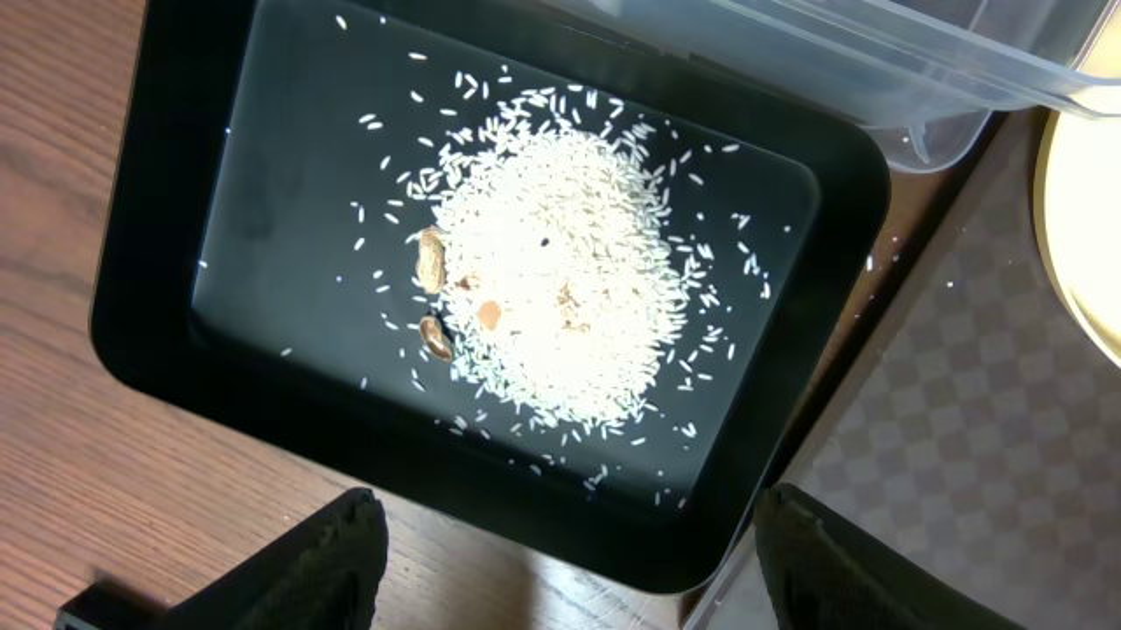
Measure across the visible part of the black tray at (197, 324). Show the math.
True size ≈ 27.7 cm
Edge pixels: (129, 121), (804, 380)
Apparent size = √((804 − 129)² + (380 − 121)²) = 723 px
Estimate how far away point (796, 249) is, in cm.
23.2
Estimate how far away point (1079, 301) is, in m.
0.221
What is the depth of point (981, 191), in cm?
21.9
